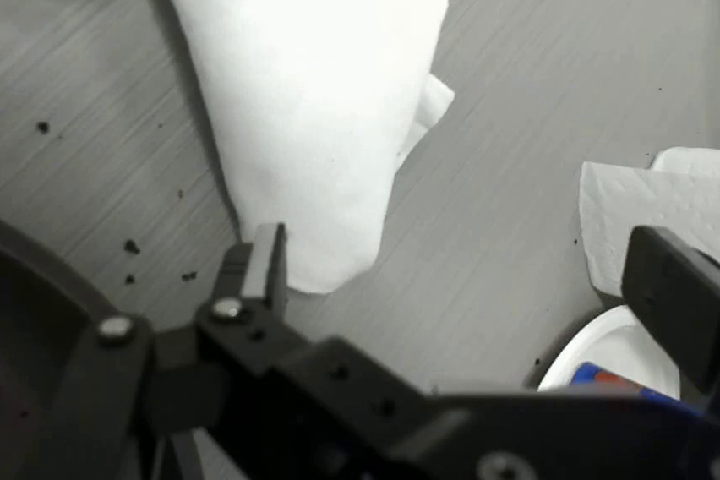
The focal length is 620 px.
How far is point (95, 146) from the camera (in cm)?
23.3
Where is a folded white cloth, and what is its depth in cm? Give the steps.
Pixel: (311, 100)
Endpoints: (201, 91), (444, 14)
Apparent size = √((444 − 201)² + (91 − 14)²) = 255 px
Actual size ≈ 10.1 cm
Depth = focal length × actual size / apparent size = 620 × 10.1 / 255 = 24.6 cm
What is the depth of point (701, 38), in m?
0.481
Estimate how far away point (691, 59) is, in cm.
47.8
